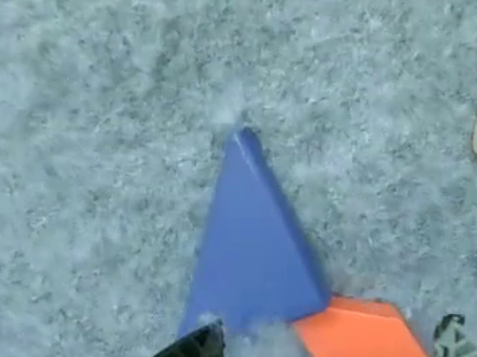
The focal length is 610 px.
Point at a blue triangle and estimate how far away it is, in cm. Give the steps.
Position in the image: (258, 273)
Edge pixels: (204, 229), (314, 256)
Span in pixels = sqrt((314 - 204)^2 + (256 - 229)^2) = 113 px
True span: about 2.8 cm
Depth = focal length * true span / span in pixels = 610 * 2.8 / 113 = 15.1 cm
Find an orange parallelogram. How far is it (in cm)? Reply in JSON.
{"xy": [360, 342], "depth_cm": 15.8}
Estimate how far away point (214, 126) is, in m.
0.143
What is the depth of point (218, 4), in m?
0.132
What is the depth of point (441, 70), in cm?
13.9
